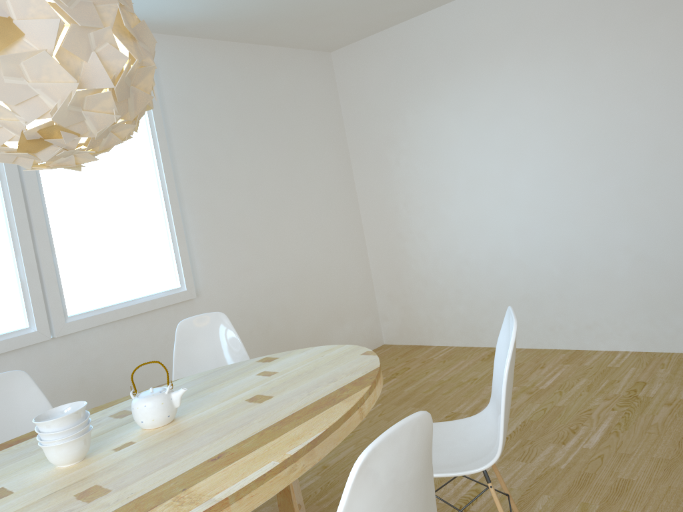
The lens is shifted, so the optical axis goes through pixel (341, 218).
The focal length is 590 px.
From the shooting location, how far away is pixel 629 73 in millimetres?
3765

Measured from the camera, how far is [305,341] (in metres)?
4.69

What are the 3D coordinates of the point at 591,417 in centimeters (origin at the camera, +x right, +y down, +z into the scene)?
(131, 104, 310)

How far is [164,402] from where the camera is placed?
76.0 inches

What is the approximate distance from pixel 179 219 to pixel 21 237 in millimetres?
986

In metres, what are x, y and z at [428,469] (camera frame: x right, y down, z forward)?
(0.19, 0.54, 1.27)

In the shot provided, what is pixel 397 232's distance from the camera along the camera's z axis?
514cm

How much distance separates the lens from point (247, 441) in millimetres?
1674

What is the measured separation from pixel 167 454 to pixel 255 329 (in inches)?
104

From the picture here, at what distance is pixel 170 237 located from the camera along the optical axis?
3874mm

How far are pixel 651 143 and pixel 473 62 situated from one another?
55.0 inches

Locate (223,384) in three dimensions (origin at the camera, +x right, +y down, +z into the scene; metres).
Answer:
(-0.47, 0.65, 2.32)

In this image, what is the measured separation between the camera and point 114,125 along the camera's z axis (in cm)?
164

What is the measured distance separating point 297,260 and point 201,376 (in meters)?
2.25

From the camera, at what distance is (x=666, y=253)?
377 cm

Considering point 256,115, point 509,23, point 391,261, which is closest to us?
point 509,23

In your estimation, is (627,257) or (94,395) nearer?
(94,395)

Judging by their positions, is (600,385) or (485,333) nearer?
(600,385)

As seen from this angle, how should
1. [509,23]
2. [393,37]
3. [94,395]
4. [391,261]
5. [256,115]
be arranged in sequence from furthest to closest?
[391,261]
[393,37]
[256,115]
[509,23]
[94,395]

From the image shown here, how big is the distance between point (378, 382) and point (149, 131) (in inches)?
100

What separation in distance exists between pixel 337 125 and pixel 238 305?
1930mm

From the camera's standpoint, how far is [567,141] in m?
4.08

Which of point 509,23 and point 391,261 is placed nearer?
point 509,23
